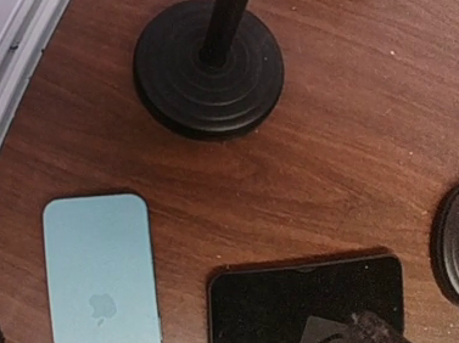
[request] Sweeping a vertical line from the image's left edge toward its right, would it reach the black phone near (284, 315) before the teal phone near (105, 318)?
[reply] no
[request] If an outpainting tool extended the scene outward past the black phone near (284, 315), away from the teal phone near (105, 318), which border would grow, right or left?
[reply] right
